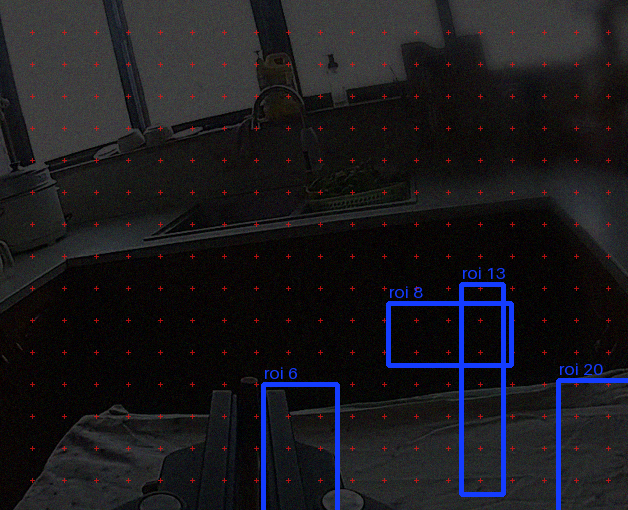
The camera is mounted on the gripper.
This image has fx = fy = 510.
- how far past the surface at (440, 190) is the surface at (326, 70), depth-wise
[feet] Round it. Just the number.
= 1
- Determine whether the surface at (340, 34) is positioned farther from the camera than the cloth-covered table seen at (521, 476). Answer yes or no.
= yes
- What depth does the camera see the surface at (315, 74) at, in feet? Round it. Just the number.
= 6
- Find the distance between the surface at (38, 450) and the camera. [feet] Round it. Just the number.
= 4
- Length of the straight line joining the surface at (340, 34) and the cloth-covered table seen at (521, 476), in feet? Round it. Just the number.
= 6
